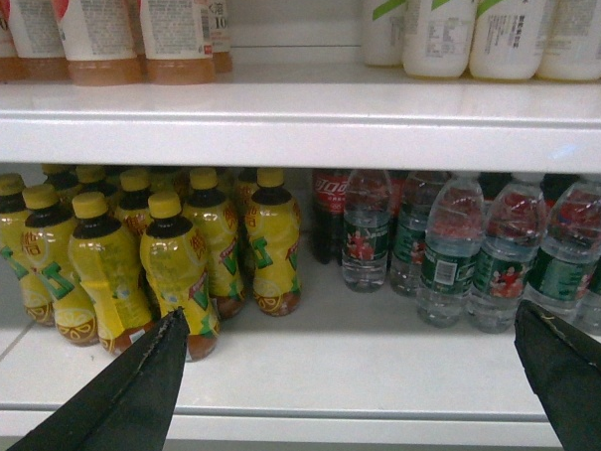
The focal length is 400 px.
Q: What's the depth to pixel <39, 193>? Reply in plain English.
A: It's roughly 422mm from the lens.
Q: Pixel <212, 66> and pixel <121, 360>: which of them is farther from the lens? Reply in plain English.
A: That would be pixel <212, 66>.
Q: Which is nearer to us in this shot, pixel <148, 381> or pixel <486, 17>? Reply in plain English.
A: It's pixel <148, 381>.
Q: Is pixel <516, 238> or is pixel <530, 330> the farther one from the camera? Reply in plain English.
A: I think pixel <516, 238>.
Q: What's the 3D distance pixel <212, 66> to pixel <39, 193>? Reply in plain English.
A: It comes to 224mm.
